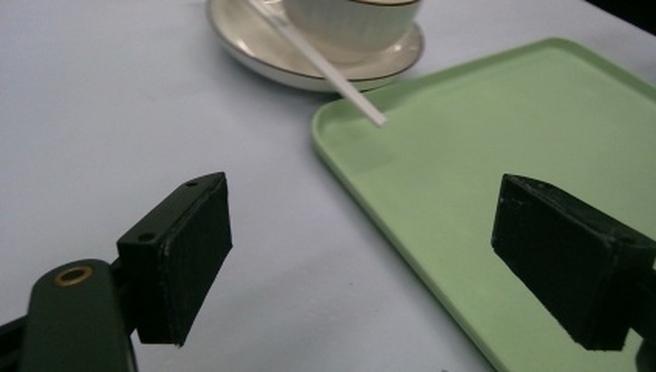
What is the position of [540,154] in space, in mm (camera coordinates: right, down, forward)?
(170, -26, 267)

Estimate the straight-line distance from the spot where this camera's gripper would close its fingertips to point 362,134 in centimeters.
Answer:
13.8

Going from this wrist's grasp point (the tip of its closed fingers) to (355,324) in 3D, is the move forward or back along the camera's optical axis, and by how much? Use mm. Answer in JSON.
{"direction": "forward", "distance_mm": 50}

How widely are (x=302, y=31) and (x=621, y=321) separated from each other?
0.245m

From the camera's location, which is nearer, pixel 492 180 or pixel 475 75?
pixel 492 180

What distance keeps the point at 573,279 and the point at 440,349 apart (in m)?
0.106

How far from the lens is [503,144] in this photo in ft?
0.870

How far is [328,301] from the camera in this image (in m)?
0.167

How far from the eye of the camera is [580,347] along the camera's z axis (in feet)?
0.556

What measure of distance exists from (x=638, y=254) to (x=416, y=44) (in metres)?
0.261

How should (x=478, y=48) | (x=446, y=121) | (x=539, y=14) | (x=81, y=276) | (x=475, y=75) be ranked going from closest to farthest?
(x=81, y=276) → (x=446, y=121) → (x=475, y=75) → (x=478, y=48) → (x=539, y=14)

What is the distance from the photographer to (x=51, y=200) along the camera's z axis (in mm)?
175

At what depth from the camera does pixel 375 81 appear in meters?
0.242

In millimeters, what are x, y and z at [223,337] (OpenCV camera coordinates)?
(-47, 67, 149)

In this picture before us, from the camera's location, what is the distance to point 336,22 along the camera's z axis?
0.756 ft

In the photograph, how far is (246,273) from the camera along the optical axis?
168 millimetres

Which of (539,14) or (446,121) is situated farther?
(539,14)

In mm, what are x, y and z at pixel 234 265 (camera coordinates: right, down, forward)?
(-48, 40, 170)

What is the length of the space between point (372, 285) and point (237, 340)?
0.071 m

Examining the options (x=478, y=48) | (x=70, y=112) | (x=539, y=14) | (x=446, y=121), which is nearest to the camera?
(x=70, y=112)

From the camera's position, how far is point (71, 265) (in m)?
0.067

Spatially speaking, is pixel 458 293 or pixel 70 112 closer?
pixel 458 293

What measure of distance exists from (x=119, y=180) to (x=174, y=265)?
150mm

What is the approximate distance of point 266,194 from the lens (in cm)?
20.1

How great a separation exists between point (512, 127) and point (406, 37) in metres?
0.122

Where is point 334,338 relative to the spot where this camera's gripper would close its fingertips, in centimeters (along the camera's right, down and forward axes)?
(-0.7, 6.9, 4.5)

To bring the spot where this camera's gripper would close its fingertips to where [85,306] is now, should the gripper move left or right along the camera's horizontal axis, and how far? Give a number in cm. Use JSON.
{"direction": "left", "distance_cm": 5.1}
